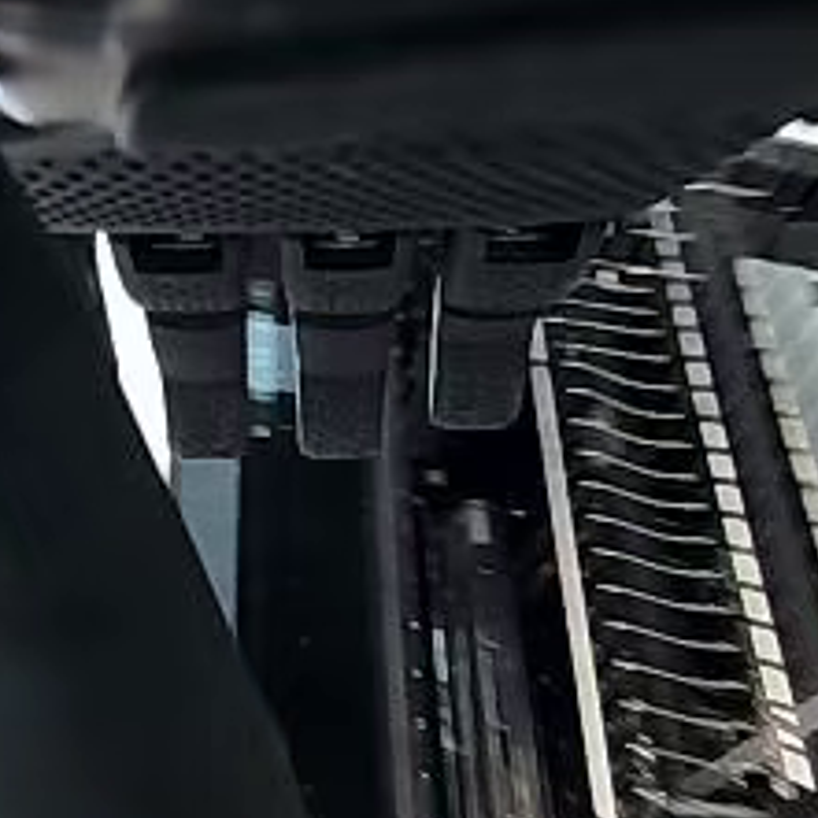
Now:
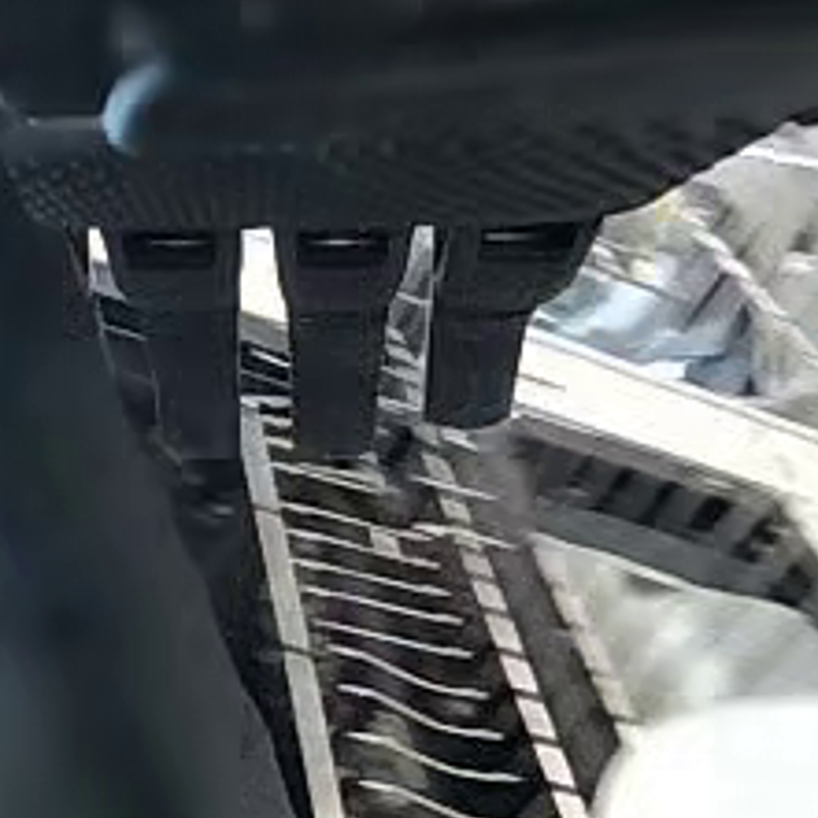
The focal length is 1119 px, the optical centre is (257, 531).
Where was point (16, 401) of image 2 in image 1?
on the gripper
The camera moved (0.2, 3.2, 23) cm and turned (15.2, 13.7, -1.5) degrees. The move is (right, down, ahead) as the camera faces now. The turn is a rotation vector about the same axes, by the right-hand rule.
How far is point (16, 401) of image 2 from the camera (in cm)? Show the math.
In image 1: it moves with the camera, so can't triangulate
Depth by eye ~ 5.1 cm
